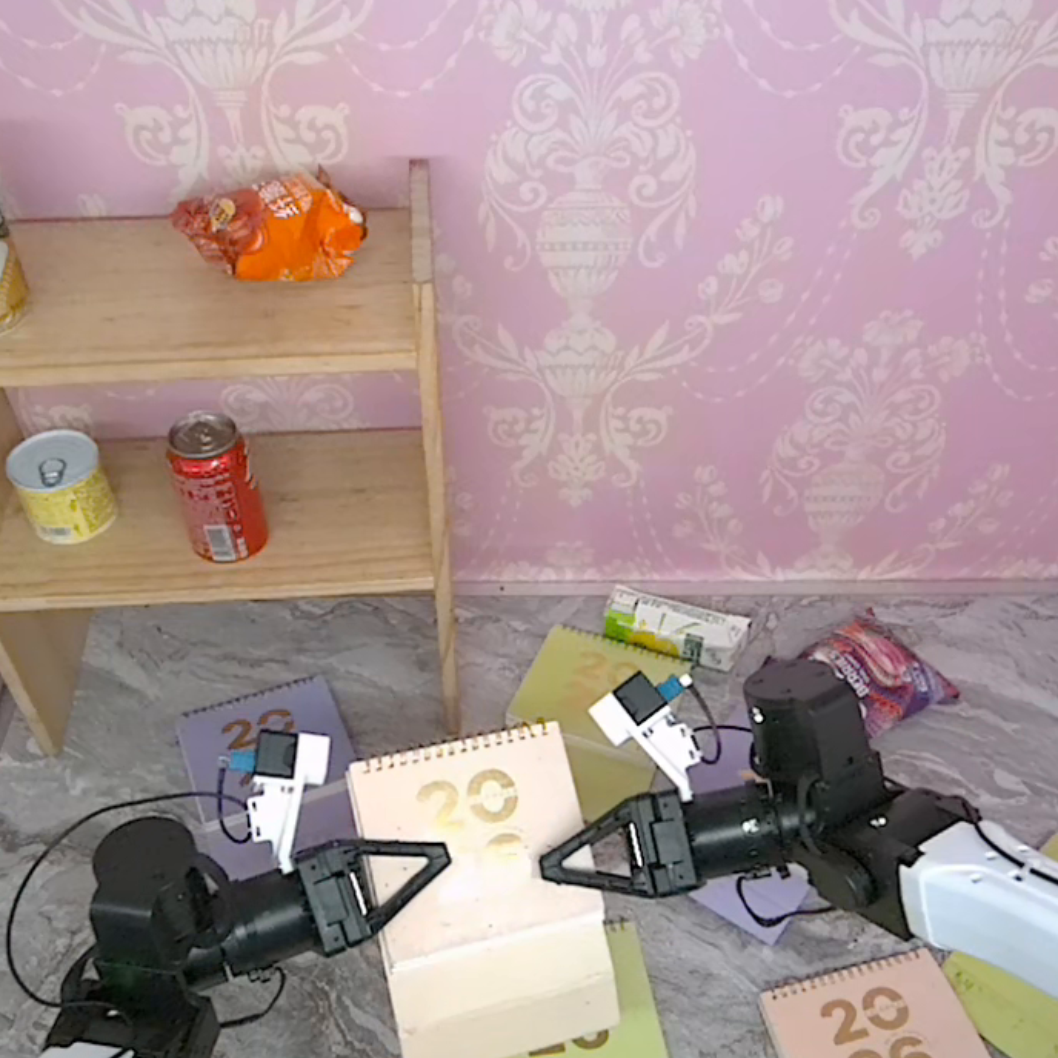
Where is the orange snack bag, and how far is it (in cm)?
(289, 225), 77.3 cm
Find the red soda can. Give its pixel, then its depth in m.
(220, 488), 0.885 m
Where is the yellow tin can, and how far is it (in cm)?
(60, 474), 93.8 cm
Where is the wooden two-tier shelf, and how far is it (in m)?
(171, 431), 0.885 m
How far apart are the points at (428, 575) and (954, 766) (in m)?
0.54
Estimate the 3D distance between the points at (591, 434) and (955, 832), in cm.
60.3
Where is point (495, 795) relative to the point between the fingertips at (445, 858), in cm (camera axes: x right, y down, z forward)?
3.4, -4.2, 0.8
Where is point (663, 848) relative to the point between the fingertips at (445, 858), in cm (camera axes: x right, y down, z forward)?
13.9, -1.4, -5.3
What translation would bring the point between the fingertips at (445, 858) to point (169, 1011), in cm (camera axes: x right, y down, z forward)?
-15.2, 7.3, -10.8
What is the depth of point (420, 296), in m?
0.75
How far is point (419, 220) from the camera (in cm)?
79.3
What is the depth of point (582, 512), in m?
1.18
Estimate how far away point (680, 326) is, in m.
1.02
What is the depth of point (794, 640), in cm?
119.1
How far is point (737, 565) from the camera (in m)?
1.25
